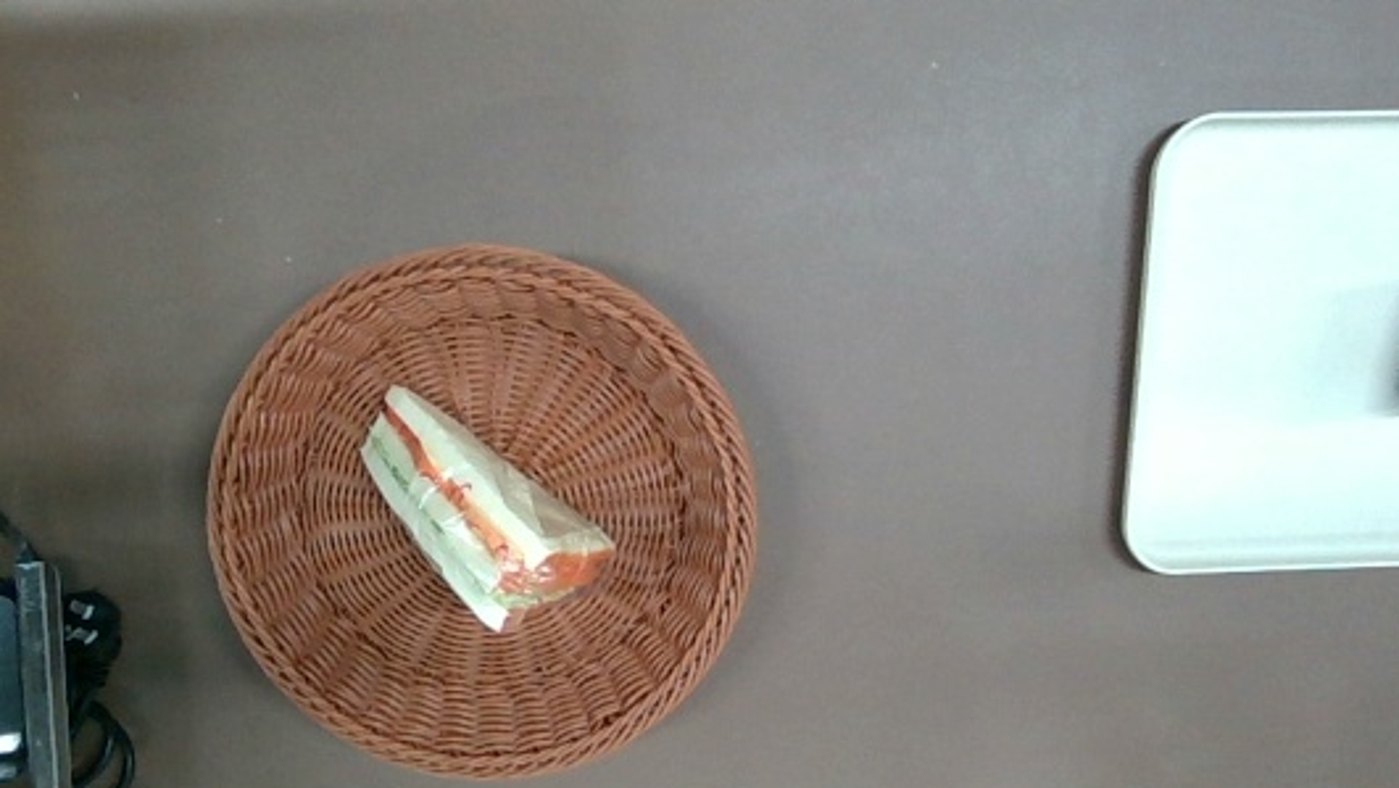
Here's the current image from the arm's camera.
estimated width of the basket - 29.6 centimetres
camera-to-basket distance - 58.0 centimetres
